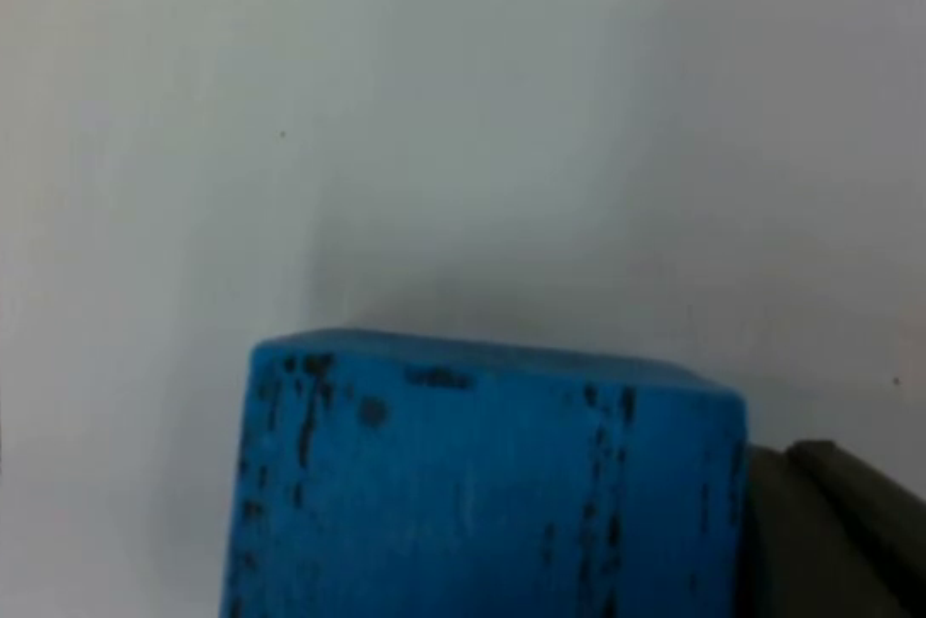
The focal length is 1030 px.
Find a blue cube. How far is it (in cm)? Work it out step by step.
Position in the image: (424, 477)
Endpoints: (239, 474), (744, 474)
Apparent size = 744 - 239 = 505 px
Physical size ≈ 5.2 cm
Depth = focal length * physical size / apparent size = 1030 * 5.2 / 505 = 10.6 cm
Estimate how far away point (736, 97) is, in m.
0.159
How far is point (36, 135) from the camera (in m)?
0.172
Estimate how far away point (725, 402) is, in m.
0.107
